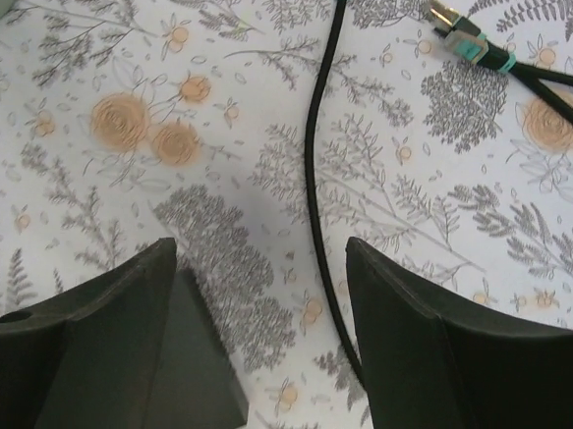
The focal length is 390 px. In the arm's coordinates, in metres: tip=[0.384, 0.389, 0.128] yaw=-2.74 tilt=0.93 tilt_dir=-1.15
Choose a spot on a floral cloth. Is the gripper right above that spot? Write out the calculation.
Floral cloth: pixel (68, 213)
Where the gripper would land: (267, 236)
Gap right in the image ≈ -0.134 m
Gap up in the image ≈ 0.015 m
Image right, in the arm's axes = (cos(yaw), sin(yaw)) = (cos(-2.74), sin(-2.74)) = (-0.920, -0.391)
Image up, in the arm's axes = (-sin(yaw), cos(yaw)) = (0.391, -0.920)
Move = gap right · image right + gap up · image up = -0.134 · (-0.920, -0.391) + 0.015 · (0.391, -0.920) = (0.129, 0.039) m
Goal = tip + move = (0.384, 0.389) + (0.129, 0.039) = (0.513, 0.428) m
Length of the move = √(0.129² + 0.039²) = 0.135 m
Lined up (within 0.02 m)? 0.135 ≥ 0.02, so no
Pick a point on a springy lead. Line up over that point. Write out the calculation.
Springy lead: pixel (549, 78)
Where the gripper would land: (267, 236)
Gap right in the image ≈ 0.182 m
Gap up in the image ≈ 0.103 m
Image right, in the arm's axes = (cos(yaw), sin(yaw)) = (cos(-2.74), sin(-2.74)) = (-0.920, -0.391)
Image up, in the arm's axes = (-sin(yaw), cos(yaw)) = (0.391, -0.920)
Move = gap right · image right + gap up · image up = 0.182 · (-0.920, -0.391) + 0.103 · (0.391, -0.920) = (-0.127, -0.166) m
Goal = tip + move = (0.384, 0.389) + (-0.127, -0.166) = (0.257, 0.223) m
Length of the move = √((-0.127)² + (-0.166)²) = 0.209 m
Lined up before moving (within 0.02 m)? 0.209 ≥ 0.02, so no
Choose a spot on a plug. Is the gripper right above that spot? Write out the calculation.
Plug: pixel (453, 35)
Where the gripper would land: (267, 236)
Gap right in the image ≈ 0.115 m
Gap up in the image ≈ 0.125 m
Image right, in the arm's axes = (cos(yaw), sin(yaw)) = (cos(-2.74), sin(-2.74)) = (-0.920, -0.391)
Image up, in the arm's axes = (-sin(yaw), cos(yaw)) = (0.391, -0.920)
Move = gap right · image right + gap up · image up = 0.115 · (-0.920, -0.391) + 0.125 · (0.391, -0.920) = (-0.057, -0.160) m
Goal = tip + move = (0.384, 0.389) + (-0.057, -0.160) = (0.327, 0.229) m
Length of the move = √((-0.057)² + (-0.160)²) = 0.170 m
Lined up (within 0.02 m)? 0.170 ≥ 0.02, so no
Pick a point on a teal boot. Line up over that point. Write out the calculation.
Teal boot: pixel (488, 54)
Where the gripper would land: (267, 236)
Gap right in the image ≈ 0.136 m
Gap up in the image ≈ 0.114 m
Image right, in the arm's axes = (cos(yaw), sin(yaw)) = (cos(-2.74), sin(-2.74)) = (-0.920, -0.391)
Image up, in the arm's axes = (-sin(yaw), cos(yaw)) = (0.391, -0.920)
Move = gap right · image right + gap up · image up = 0.136 · (-0.920, -0.391) + 0.114 · (0.391, -0.920) = (-0.081, -0.158) m
Goal = tip + move = (0.384, 0.389) + (-0.081, -0.158) = (0.303, 0.231) m
Length of the move = √((-0.081)² + (-0.158)²) = 0.178 m
Lined up before moving (within 0.02 m)? 0.178 ≥ 0.02, so no
